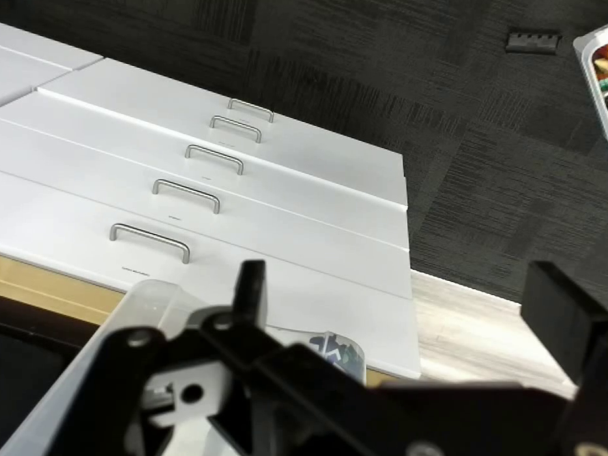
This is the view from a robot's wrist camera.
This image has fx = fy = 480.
closer: pixel 530,325 or pixel 291,50: pixel 530,325
pixel 493,408 distance from pixel 339,221: 76.9 cm
the bin at 63,384 distance from lens: 33.3 cm
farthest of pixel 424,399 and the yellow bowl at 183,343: no yellow bowl visible
